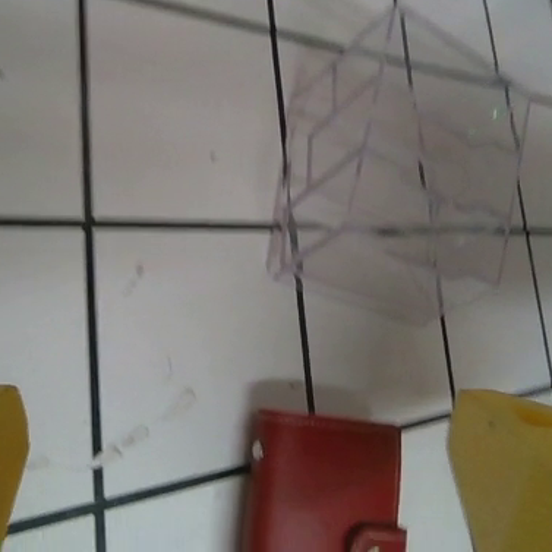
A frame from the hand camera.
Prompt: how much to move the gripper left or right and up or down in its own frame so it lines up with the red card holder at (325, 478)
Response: It's 3.6cm right and 12.8cm down.

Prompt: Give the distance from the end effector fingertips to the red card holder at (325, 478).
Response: It's 16.0cm.

